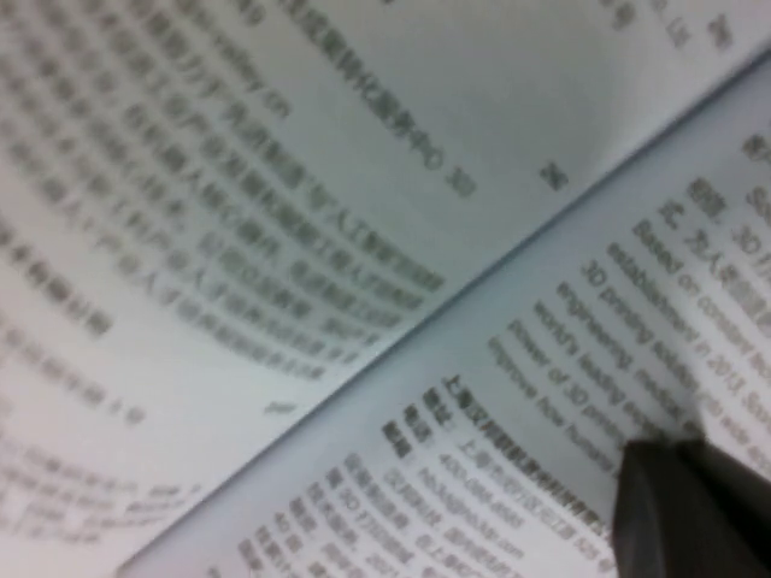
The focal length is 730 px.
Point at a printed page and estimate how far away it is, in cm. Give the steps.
Location: (466, 458)
Edges: (443, 314), (609, 524)
Span in the image = sqrt((609 - 443)^2 + (524 - 314)^2) = 268 px
Real span ≈ 4.4 cm
Depth = focal length * real span / span in the image = 730 * 4.4 / 268 = 12.0 cm
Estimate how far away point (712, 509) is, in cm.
9.3
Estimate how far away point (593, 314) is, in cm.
11.1
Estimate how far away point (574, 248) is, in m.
0.109
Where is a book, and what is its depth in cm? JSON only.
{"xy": [424, 343], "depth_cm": 11.7}
